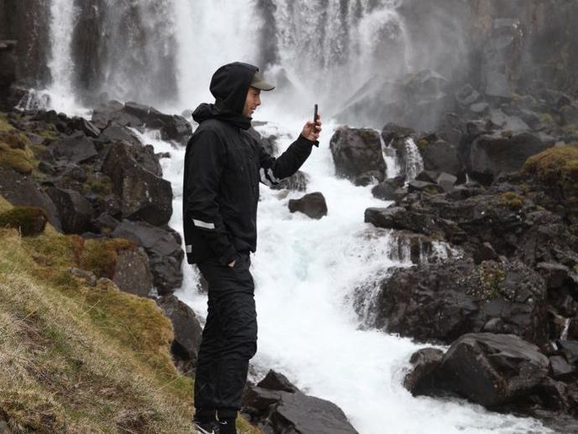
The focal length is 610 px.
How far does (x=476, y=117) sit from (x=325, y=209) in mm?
17543

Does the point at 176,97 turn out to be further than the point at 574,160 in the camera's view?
Yes

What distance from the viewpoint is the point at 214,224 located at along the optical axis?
4556 mm

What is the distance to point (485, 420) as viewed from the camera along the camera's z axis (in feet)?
38.2

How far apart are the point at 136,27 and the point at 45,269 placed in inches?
1269

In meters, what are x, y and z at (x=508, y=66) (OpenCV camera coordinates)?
(15.52, -10.66, 43.52)

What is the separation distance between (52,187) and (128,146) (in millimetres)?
2911

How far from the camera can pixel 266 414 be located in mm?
9764

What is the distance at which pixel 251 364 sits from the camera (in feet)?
42.8

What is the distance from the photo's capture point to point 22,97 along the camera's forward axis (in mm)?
28619

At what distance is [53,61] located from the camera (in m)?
32.0

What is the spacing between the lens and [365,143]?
93.1 ft

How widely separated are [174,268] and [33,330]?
1123 cm

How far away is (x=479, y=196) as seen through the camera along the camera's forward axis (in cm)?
2169

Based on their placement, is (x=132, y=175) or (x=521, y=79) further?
(x=521, y=79)

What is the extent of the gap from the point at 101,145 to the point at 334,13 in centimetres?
2681

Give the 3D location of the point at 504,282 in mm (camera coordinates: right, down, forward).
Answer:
(5508, 1674, 15749)

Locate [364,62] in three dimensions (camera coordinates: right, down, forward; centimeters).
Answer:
(551, -1117, 4456)

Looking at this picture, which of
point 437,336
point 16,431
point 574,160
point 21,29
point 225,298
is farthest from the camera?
point 21,29

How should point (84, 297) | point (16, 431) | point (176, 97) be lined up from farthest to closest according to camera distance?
point (176, 97) → point (84, 297) → point (16, 431)

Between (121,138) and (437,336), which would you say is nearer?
(437,336)

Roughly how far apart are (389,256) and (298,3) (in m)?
29.5

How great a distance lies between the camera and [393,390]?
41.7 feet
